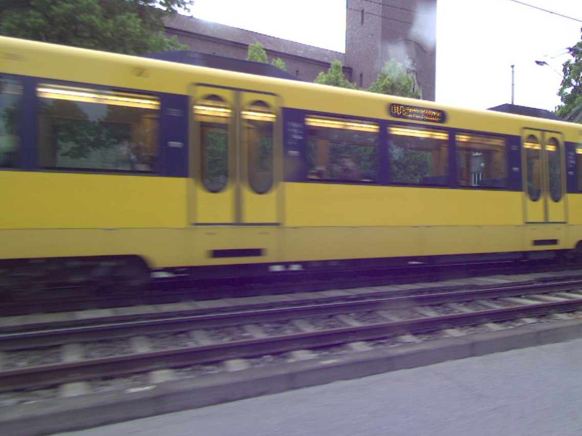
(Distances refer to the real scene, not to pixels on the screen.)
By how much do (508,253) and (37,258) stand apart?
8.83 m

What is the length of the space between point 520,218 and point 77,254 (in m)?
8.63

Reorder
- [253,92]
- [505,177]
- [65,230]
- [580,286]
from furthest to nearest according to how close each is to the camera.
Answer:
[505,177]
[580,286]
[253,92]
[65,230]

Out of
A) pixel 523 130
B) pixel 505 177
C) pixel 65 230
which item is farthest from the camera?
pixel 505 177

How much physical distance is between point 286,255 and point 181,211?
6.08ft

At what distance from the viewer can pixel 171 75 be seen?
25.5 feet

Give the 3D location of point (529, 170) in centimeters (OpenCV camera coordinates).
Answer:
(538, -104, 1076)

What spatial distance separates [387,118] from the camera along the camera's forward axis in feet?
30.5

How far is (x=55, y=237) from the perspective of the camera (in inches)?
280

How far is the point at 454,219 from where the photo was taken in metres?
9.87

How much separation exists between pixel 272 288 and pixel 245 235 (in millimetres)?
1247

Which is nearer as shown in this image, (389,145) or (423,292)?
(423,292)

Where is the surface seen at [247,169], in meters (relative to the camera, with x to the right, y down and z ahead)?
(-0.67, -0.75, 8.15)

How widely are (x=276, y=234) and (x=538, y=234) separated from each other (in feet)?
21.0

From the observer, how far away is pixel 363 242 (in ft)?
29.6

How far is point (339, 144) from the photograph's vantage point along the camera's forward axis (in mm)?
8815

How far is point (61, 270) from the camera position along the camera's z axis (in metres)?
7.42

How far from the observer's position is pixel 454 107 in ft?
32.8

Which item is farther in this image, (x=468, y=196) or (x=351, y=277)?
(x=351, y=277)

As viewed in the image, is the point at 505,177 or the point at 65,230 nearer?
the point at 65,230

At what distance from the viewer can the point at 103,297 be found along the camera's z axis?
7872mm

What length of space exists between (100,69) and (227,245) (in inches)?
118

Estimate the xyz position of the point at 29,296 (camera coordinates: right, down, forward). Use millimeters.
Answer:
(-3516, 1020, 7432)
